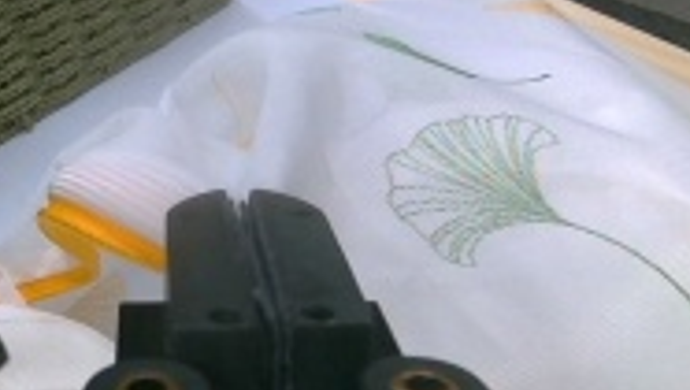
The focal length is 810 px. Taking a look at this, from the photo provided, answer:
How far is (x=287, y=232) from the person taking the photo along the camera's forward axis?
0.10 meters

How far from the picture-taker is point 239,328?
77mm

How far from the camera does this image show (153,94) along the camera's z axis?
384 millimetres

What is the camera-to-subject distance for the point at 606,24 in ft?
1.52

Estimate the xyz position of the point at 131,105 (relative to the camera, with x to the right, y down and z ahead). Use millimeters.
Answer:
(-102, -43, 377)

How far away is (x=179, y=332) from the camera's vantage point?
76mm

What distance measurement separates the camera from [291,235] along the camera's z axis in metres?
0.10

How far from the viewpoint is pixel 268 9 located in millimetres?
430

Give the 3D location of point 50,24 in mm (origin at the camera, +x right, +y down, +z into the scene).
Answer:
(-130, -77, 342)

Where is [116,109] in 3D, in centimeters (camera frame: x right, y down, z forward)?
(-10.9, -4.1, 37.5)

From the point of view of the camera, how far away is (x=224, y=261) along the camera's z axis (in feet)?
0.29

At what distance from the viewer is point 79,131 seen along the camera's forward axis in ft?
1.19
